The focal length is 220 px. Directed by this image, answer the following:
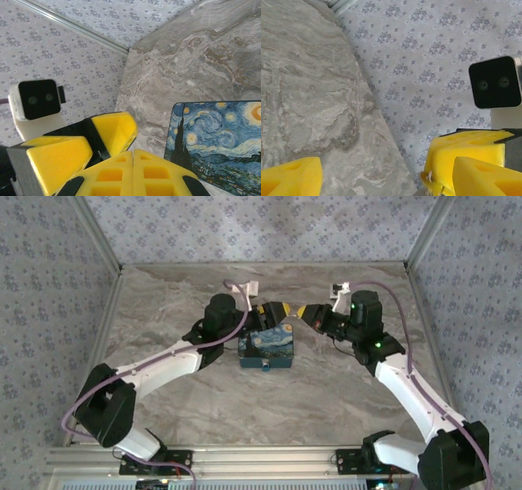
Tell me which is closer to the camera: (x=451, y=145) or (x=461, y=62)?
(x=451, y=145)

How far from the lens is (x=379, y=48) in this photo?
2.325 ft

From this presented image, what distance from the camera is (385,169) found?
0.555 metres

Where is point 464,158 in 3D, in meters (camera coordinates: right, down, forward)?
(0.029, 0.024, 0.088)

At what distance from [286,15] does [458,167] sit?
52.6 centimetres

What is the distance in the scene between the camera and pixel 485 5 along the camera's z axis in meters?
0.574

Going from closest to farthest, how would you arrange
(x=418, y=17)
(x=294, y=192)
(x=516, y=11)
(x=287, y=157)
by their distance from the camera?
(x=294, y=192), (x=287, y=157), (x=516, y=11), (x=418, y=17)

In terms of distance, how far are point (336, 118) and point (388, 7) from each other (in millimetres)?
404

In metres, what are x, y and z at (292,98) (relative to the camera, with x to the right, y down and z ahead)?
(-0.186, 0.002, 0.401)

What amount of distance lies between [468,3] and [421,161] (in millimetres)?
491

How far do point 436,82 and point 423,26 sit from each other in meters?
0.172

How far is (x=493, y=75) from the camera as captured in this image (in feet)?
0.601

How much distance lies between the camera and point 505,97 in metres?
0.179

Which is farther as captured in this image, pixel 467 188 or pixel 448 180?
pixel 448 180

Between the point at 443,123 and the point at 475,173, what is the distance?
1.966 feet

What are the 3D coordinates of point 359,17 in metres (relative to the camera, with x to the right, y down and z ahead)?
(-0.110, -0.274, 0.722)

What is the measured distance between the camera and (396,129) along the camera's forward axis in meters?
0.720

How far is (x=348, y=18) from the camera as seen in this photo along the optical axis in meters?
0.739

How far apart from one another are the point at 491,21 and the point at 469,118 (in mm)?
269

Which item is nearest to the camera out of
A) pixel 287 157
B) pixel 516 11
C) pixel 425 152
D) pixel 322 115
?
pixel 287 157

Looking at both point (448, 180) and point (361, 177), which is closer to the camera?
point (448, 180)

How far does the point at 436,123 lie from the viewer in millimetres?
668

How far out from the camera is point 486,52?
0.589 meters
